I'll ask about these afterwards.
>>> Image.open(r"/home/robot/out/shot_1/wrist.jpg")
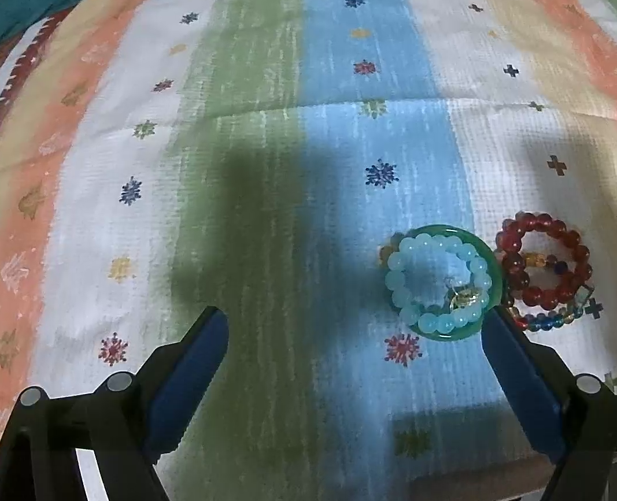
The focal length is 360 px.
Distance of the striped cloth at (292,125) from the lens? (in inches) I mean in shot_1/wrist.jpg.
About 10.1 inches
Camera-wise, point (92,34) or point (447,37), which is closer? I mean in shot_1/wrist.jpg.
Point (447,37)
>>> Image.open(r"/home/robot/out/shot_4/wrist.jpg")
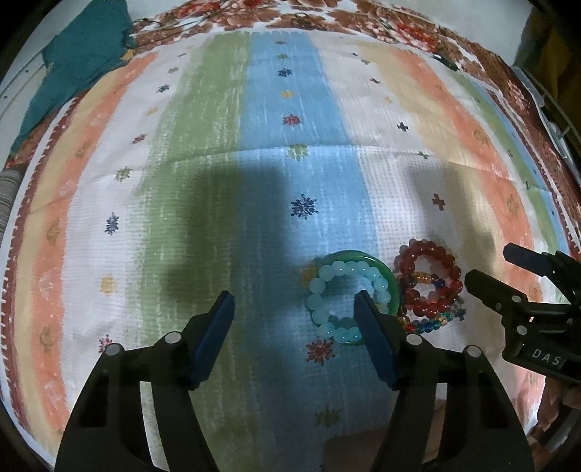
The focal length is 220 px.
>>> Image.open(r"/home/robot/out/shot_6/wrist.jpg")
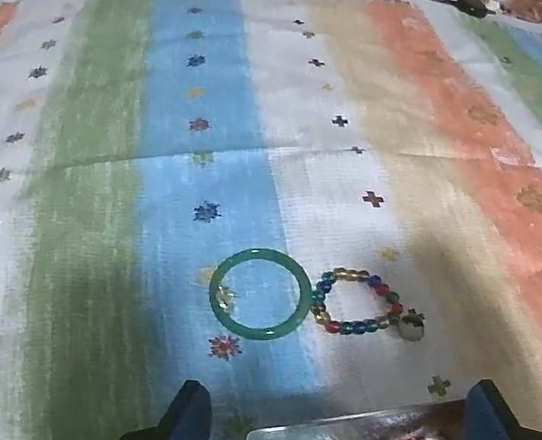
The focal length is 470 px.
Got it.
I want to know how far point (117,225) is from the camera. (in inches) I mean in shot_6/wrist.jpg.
About 14.1 inches
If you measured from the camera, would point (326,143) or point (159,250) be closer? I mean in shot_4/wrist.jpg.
Point (159,250)
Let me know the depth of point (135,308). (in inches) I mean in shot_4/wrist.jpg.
About 5.6 inches
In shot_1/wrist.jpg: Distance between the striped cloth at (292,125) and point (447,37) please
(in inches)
About 7.3 inches
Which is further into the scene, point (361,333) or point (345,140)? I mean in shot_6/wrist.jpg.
Point (345,140)
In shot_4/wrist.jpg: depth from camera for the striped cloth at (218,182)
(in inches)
About 7.4 inches
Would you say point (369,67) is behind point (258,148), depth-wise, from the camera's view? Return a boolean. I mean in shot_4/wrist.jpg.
True
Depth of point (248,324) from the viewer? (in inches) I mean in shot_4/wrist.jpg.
About 5.9 inches
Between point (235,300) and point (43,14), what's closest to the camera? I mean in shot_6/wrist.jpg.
Point (235,300)
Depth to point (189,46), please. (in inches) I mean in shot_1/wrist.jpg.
About 12.0 inches
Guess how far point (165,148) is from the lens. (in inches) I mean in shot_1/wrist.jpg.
About 10.1 inches
